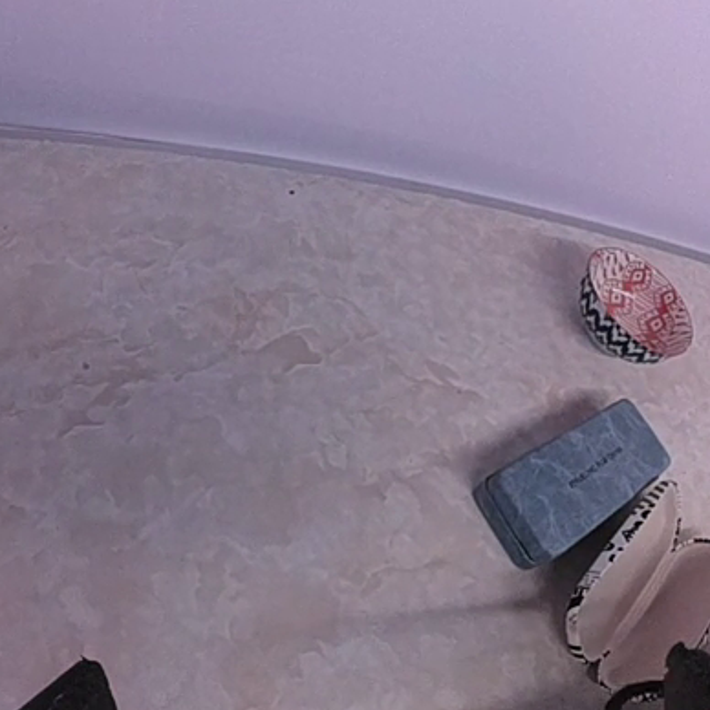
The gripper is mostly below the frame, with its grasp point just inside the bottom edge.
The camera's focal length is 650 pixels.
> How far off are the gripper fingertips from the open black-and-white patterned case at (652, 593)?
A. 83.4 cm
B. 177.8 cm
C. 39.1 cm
C. 39.1 cm
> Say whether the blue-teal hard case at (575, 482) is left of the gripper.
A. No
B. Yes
A. No
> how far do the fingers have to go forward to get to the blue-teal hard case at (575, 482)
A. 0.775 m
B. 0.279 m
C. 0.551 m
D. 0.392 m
B. 0.279 m
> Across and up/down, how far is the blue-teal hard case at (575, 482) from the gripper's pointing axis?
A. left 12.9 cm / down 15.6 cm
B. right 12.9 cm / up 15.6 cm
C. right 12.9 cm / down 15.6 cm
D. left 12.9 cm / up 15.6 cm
C. right 12.9 cm / down 15.6 cm
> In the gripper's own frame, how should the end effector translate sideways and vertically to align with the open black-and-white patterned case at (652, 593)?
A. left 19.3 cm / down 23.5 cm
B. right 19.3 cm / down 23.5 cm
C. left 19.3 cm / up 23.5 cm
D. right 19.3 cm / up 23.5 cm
B. right 19.3 cm / down 23.5 cm
